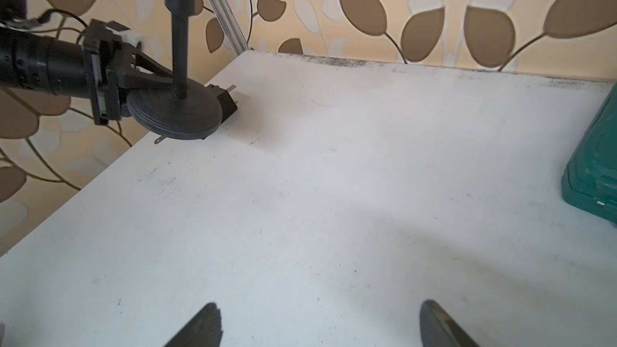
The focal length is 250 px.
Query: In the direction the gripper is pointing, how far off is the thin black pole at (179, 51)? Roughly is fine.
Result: Approximately 10 in.
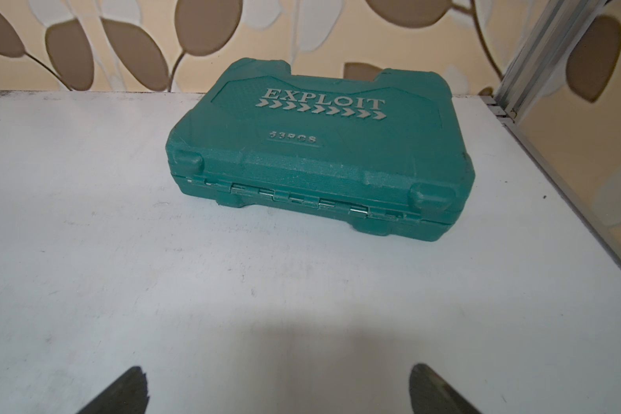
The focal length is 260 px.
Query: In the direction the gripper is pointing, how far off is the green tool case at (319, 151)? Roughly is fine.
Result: Approximately 6 in.
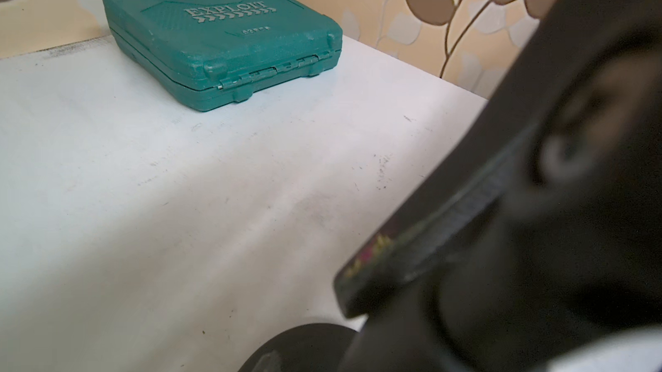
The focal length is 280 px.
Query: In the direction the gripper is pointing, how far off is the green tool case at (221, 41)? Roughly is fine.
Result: Approximately 11 in.
